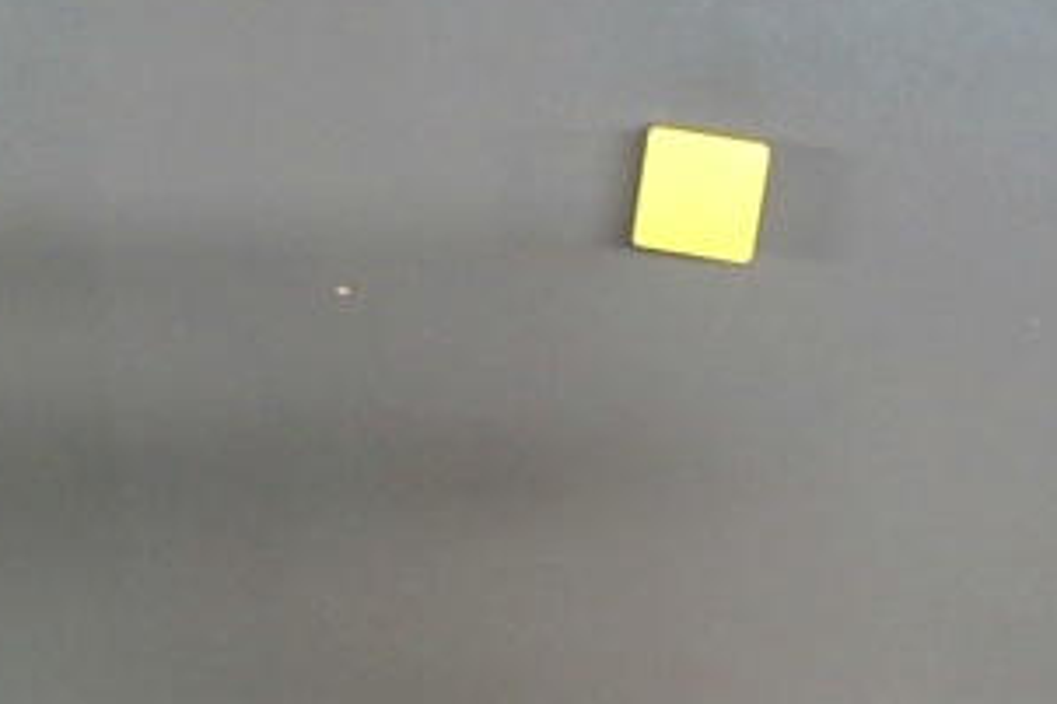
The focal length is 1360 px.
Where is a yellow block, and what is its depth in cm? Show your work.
Position in the image: (701, 190)
Edge pixels: (642, 186), (760, 203)
Span in the image = √((760 − 642)² + (203 − 186)²) = 119 px
Actual span ≈ 4.8 cm
Distance = focal length × actual span ÷ span in the image = 1360 × 4.8 ÷ 119 = 54.9 cm
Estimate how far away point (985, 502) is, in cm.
62.4
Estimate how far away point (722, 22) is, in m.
0.59
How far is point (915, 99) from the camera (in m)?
0.59
